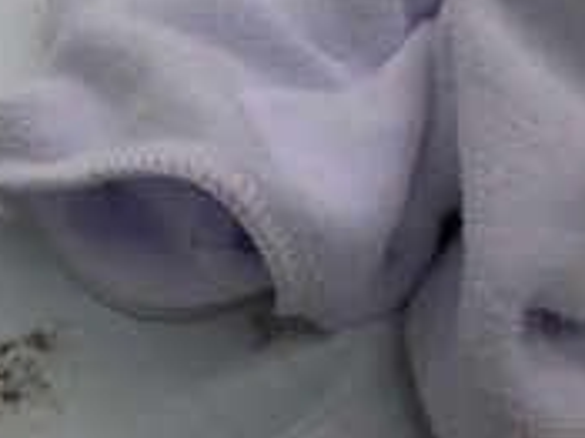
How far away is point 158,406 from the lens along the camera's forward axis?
0.480 ft

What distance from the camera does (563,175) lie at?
0.464 feet

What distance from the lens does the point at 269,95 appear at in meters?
0.16

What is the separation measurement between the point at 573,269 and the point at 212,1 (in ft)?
0.32

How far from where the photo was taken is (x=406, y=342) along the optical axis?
16.5cm

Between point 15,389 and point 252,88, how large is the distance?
82 millimetres

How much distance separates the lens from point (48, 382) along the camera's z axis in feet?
0.48

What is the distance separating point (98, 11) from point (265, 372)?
8.8cm

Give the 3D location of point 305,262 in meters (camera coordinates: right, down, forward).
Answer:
(0.002, 0.008, 0.134)

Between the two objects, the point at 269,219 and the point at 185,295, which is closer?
the point at 269,219

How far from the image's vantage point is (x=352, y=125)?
0.16 m

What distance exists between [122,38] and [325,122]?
0.05 m

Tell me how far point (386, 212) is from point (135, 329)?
2.36 inches

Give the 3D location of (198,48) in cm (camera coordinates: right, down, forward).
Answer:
(-2.1, -3.7, 15.8)

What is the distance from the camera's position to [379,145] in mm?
154

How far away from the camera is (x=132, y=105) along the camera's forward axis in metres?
0.14

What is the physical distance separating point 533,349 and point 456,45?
62mm

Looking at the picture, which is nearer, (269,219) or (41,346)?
(269,219)

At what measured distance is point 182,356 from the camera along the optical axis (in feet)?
0.51

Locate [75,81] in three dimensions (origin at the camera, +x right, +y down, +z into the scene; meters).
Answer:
(-0.046, -0.029, 0.151)

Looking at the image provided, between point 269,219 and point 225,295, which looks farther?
point 225,295
